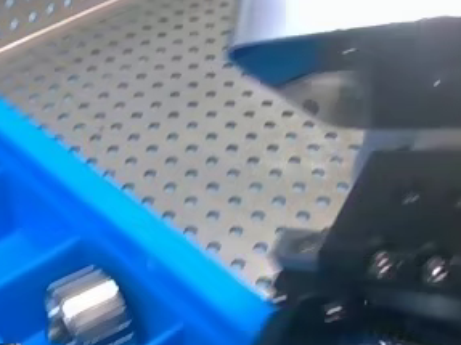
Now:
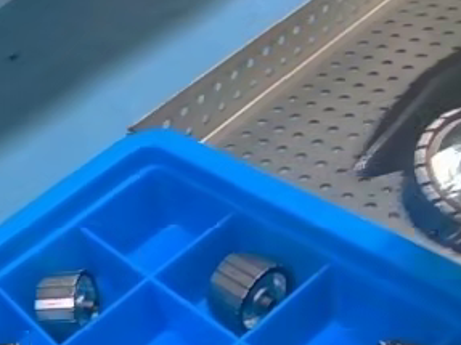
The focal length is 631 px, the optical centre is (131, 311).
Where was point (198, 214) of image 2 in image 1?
out of view
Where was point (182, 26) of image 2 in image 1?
out of view
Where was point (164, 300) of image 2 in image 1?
out of view
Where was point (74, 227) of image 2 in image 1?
out of view
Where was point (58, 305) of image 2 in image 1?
out of view
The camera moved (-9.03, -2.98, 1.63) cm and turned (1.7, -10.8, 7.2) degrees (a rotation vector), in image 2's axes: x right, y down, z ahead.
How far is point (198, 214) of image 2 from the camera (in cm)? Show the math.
In image 1: out of view, so can't triangulate
Depth: about 30.8 cm
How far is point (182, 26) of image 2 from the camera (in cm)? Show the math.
In image 1: out of view, so can't triangulate
Depth: about 52.0 cm
